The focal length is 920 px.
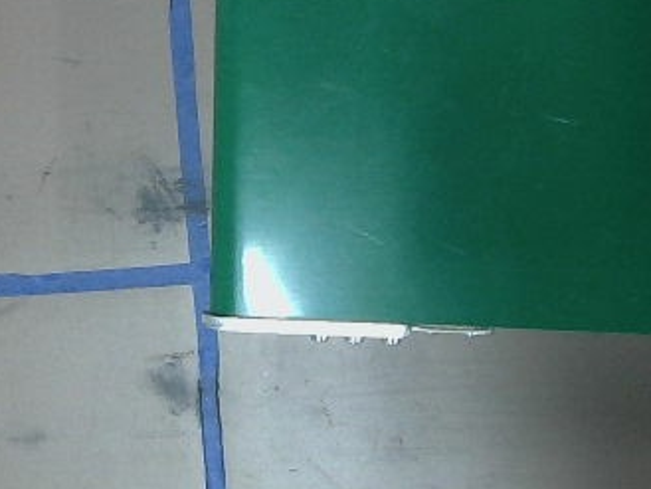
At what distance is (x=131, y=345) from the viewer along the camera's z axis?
1.464 feet

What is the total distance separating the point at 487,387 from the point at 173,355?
151 mm

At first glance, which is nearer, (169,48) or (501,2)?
(501,2)

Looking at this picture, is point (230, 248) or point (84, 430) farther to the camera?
point (84, 430)

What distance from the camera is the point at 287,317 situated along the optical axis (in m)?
0.36

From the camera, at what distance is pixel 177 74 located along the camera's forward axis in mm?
433

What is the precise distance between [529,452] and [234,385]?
0.472ft

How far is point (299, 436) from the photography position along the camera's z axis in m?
0.44

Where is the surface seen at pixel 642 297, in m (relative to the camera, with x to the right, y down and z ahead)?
(0.122, 0.021, 0.346)

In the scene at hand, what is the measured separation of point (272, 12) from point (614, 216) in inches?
6.07

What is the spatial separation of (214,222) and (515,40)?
0.14m

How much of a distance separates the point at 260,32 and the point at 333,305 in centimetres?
11.0

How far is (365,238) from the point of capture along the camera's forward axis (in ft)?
1.17

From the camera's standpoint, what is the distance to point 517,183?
1.152 feet

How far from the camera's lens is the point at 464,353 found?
429 mm

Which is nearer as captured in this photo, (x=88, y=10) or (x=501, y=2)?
(x=501, y=2)

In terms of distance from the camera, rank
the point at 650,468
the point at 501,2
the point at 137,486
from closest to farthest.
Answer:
1. the point at 501,2
2. the point at 650,468
3. the point at 137,486

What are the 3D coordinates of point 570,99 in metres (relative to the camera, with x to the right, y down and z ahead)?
(0.095, -0.056, 0.348)

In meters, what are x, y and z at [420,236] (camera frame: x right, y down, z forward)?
(0.037, -0.003, 0.355)

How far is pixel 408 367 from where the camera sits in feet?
1.42

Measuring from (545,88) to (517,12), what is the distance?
31mm

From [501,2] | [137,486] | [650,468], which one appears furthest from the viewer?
[137,486]

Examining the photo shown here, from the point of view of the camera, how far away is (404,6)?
1.154 feet
